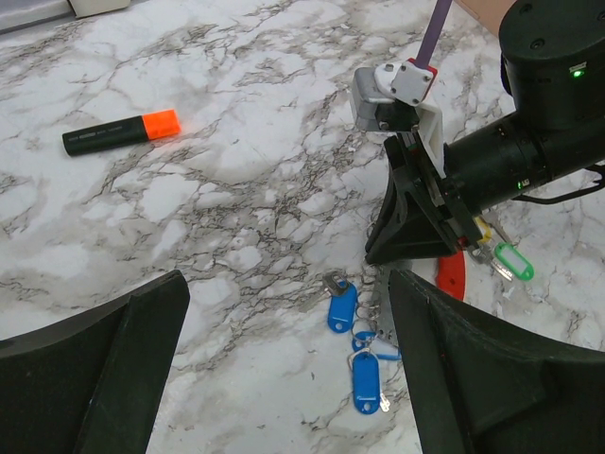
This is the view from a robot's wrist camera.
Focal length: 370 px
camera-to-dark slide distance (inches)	Not in frame
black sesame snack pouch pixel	No black sesame snack pouch in this image
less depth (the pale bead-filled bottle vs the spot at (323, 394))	Pale bead-filled bottle not found
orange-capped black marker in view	Yes
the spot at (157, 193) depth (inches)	14
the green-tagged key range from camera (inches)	15
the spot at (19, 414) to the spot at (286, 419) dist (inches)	10
